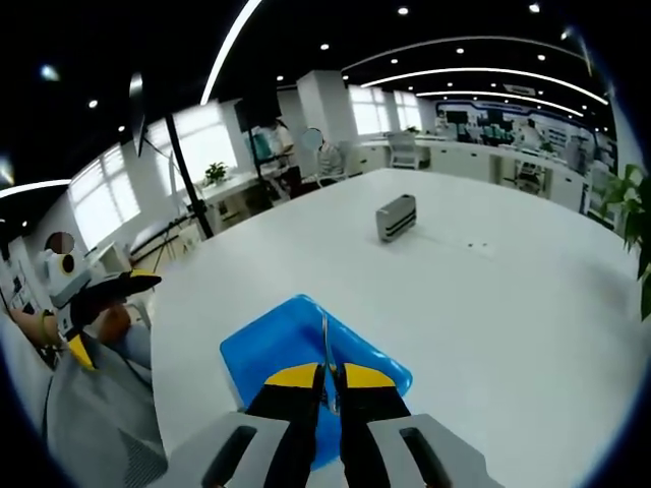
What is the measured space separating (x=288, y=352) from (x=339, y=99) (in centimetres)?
436.6

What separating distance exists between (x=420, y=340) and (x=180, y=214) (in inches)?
31.24

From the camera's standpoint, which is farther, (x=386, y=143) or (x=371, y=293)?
(x=386, y=143)

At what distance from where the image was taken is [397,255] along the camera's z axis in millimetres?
373

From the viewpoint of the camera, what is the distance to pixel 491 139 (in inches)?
122.88

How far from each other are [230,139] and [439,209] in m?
4.343

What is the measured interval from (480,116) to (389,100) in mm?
2614

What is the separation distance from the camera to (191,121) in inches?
111.44

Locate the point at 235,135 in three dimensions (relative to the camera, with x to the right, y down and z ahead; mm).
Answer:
(-1848, -2521, 3479)

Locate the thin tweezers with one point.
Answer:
[326,351]

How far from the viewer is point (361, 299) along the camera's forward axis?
301mm

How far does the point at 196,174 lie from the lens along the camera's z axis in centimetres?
330.8

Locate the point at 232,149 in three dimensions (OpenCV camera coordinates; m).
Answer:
(-1.898, -2.222, 3.557)

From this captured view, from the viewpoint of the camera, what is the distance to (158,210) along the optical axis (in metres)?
3.063

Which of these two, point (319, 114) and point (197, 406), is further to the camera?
point (319, 114)

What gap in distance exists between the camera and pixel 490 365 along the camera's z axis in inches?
6.45

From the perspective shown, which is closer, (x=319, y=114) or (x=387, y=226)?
(x=387, y=226)

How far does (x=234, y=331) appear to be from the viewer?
289 mm
